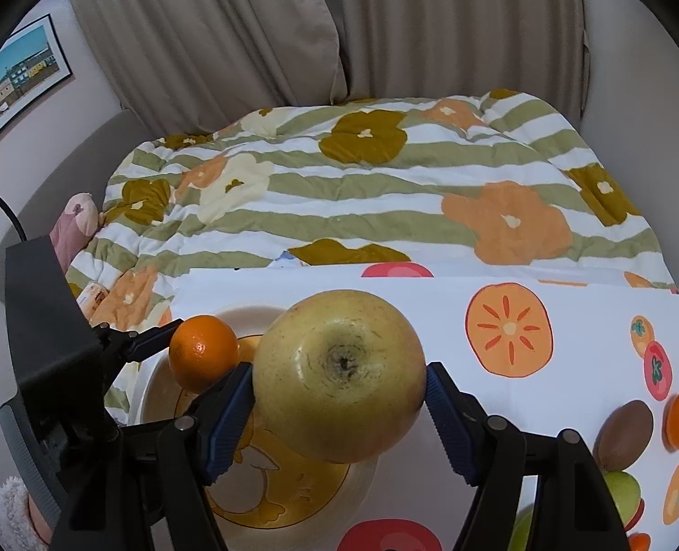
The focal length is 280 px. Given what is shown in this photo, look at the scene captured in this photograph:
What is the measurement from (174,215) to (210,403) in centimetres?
82.5

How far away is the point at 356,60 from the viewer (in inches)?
31.44

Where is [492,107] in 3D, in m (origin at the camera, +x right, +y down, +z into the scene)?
(0.532, -0.597, 0.735)

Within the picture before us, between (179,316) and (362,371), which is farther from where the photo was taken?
(179,316)

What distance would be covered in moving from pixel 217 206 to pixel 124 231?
13.65 inches

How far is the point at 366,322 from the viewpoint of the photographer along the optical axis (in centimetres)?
9.0

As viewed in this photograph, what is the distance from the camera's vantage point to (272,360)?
0.293 feet

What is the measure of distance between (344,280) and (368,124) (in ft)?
2.12

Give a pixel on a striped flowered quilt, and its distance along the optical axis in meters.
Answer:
[383,198], 0.581 meters

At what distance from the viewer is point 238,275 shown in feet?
0.99

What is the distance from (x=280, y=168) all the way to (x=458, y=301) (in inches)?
25.39

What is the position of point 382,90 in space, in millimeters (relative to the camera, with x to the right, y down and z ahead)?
(176, -758, 942)

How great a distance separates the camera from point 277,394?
85 mm

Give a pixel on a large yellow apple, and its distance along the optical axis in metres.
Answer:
(340, 384), 0.081 metres

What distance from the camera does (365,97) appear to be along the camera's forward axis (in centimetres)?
94.7

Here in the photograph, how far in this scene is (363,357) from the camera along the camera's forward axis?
8.4cm

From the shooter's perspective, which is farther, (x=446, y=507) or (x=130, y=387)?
(x=130, y=387)

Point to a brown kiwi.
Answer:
[626,434]

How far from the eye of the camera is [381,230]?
0.53 metres

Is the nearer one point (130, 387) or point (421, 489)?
point (421, 489)

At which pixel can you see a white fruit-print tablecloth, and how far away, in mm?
(565, 316), 184 mm
